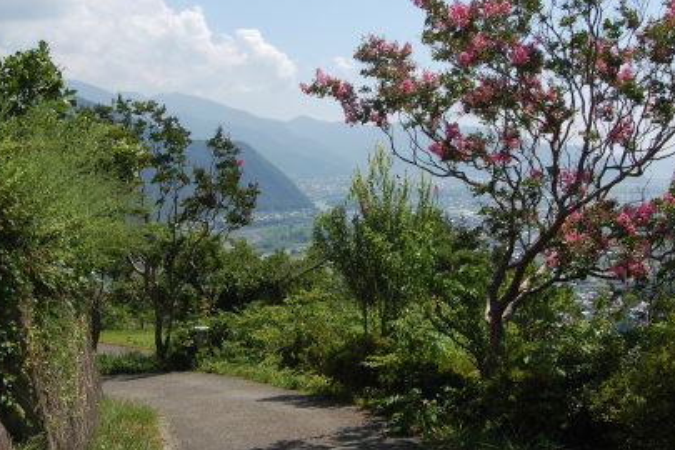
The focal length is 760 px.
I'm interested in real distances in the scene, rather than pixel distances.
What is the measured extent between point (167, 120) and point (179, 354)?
5.77 meters

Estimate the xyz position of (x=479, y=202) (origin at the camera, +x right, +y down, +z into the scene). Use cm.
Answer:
(173, -28, 928)

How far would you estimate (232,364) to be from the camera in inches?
678

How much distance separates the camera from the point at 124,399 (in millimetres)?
11889

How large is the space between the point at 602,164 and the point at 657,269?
132 centimetres

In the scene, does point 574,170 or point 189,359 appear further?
point 189,359

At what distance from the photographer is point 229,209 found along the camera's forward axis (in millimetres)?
19570

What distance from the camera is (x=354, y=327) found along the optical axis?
13.6 meters

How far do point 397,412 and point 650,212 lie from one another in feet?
11.8

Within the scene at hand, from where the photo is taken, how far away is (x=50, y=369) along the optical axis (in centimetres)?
548

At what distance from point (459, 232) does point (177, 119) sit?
11366mm

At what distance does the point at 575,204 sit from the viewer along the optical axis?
786cm

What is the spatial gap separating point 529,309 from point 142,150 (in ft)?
21.9

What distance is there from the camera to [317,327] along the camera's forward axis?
14511 mm

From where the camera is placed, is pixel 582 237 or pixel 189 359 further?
pixel 189 359

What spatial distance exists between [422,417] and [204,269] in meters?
13.3

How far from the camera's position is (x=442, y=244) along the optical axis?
1012 centimetres

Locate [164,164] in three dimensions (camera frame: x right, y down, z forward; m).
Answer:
(-4.32, -1.52, 19.05)

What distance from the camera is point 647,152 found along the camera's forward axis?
794cm

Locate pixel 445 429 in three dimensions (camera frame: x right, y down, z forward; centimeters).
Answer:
(114, 215, 810)

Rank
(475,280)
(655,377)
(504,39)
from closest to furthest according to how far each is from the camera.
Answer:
(655,377)
(504,39)
(475,280)

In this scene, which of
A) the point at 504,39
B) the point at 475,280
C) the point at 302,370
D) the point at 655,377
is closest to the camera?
the point at 655,377
